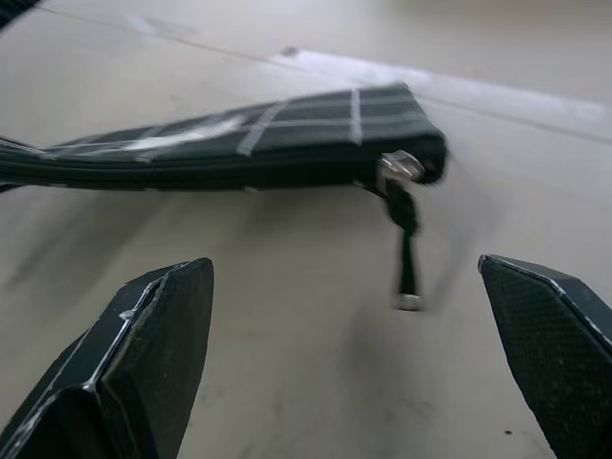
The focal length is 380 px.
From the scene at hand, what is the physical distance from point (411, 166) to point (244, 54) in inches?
8.06

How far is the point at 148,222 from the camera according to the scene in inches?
8.38

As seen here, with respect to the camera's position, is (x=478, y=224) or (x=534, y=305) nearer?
(x=534, y=305)

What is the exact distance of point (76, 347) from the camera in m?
0.058

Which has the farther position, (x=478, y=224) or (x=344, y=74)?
(x=344, y=74)

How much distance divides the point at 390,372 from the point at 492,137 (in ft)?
0.386

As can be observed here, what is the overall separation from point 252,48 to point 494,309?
0.833 ft

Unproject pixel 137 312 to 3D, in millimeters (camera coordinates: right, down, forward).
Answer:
(-28, 14, 65)

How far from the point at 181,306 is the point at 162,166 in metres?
0.089

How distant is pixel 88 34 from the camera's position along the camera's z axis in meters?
0.407

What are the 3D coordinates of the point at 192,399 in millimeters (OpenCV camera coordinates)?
(-23, 35, 78)

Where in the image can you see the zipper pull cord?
(406, 250)

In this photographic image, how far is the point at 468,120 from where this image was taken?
0.600 ft

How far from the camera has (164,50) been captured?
326 mm

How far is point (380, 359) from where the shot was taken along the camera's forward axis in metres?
0.131

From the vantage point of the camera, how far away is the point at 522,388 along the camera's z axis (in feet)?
0.262

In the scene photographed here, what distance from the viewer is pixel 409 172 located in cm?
12.3

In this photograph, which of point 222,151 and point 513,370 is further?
point 222,151
